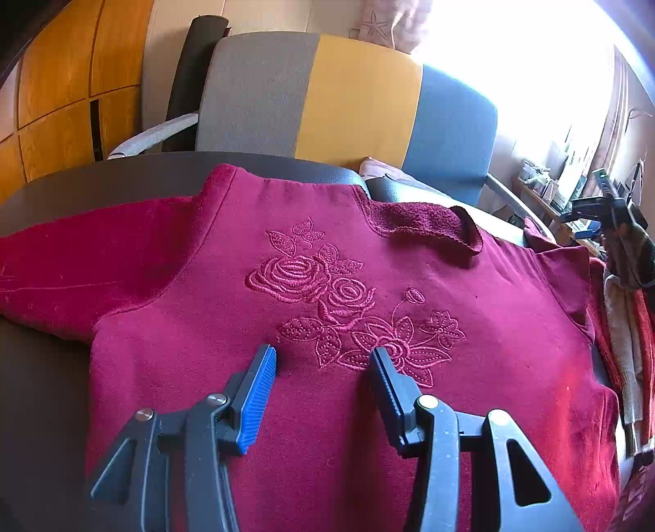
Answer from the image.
is pixel (122, 256) behind pixel (244, 167) depth-wise
=> No
Tell me the distance from the viewpoint to pixel (234, 424).
=> ~6.9 centimetres
Looking at this photo, would you say pixel (446, 193) is nearer to the camera than pixel (463, 351)?
=> No
How far away from the viewer does pixel (129, 276) sit?
=> ~13.9 centimetres
Roughly how far is pixel (446, 193) from pixel (244, 167) in the actual scene?
=> ~81.6 centimetres
Find the distance between pixel (179, 276) and the camera.
=> ~14.3 centimetres
